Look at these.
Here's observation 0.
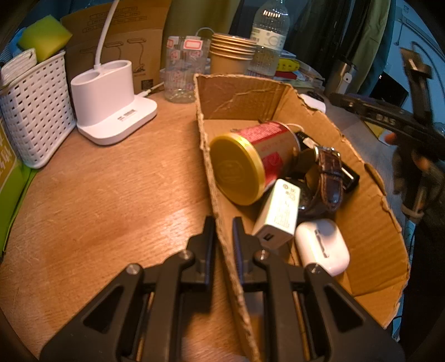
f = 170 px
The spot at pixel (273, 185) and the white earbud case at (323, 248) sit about 63 mm from each other.
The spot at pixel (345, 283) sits 104 mm from the camera.
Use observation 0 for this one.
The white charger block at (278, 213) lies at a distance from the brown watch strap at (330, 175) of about 45 mm.
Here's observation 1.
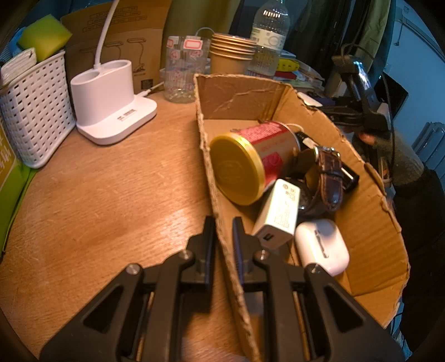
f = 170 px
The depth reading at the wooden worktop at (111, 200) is 124 mm.
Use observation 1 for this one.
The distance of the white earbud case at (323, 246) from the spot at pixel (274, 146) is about 85 mm.
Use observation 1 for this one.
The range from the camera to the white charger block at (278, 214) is 107 mm.
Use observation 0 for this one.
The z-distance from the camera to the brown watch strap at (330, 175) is 100 mm.
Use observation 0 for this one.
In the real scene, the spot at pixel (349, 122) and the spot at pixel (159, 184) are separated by 501 mm, point to point.
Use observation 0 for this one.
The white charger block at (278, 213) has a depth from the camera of 107 mm.
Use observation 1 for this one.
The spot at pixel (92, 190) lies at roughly 125 mm from the camera.
